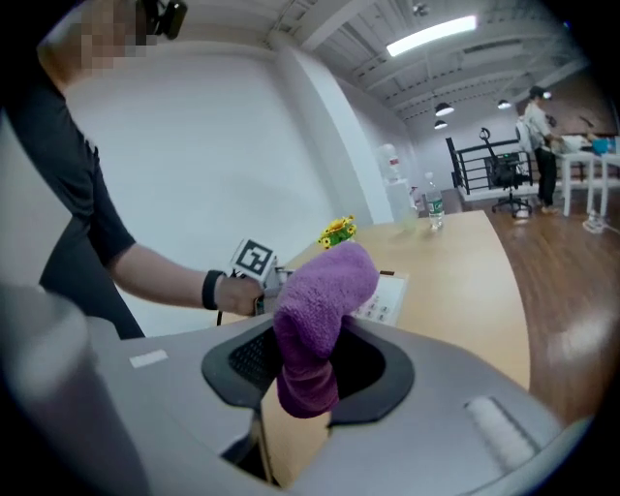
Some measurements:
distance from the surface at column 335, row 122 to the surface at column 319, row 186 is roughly 564 millimeters
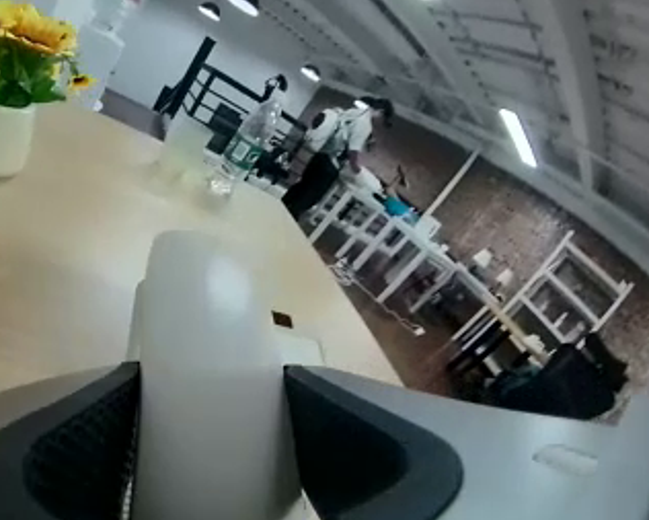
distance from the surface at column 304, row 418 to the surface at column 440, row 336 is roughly 4501 millimeters
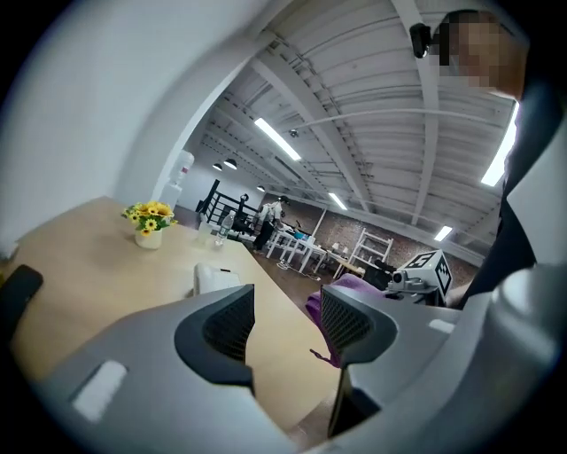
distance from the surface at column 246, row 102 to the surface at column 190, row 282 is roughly 3445 millimeters
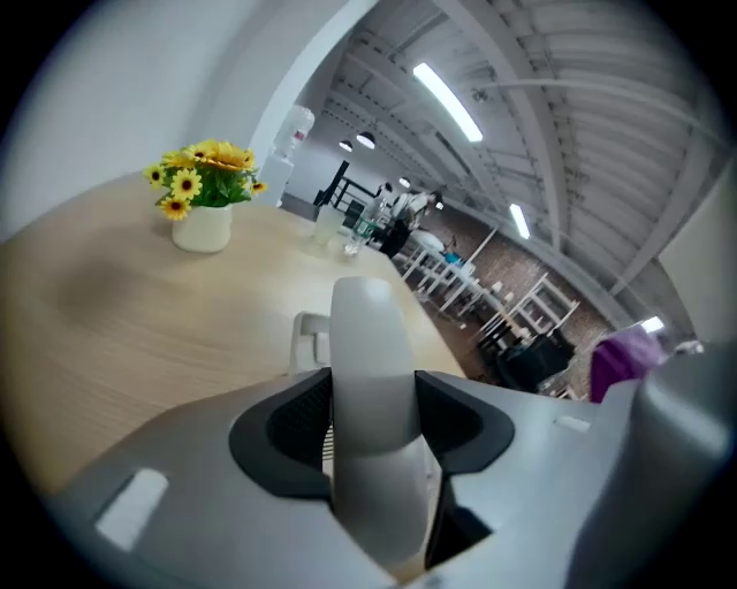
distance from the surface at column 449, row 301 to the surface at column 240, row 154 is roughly 3514 millimeters
